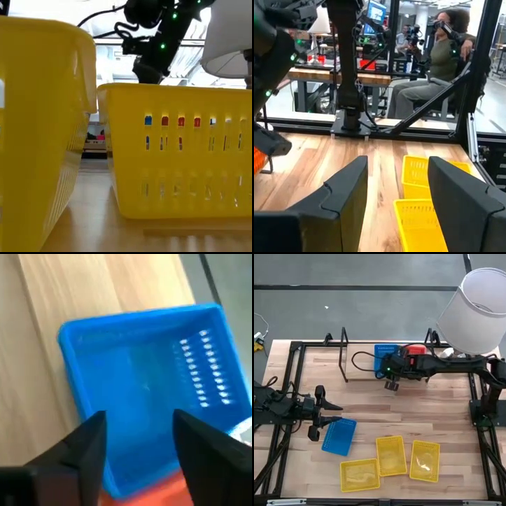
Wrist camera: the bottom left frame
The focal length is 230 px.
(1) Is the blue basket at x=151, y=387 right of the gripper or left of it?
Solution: right
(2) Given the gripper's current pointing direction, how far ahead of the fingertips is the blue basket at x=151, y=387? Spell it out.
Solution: fifteen centimetres
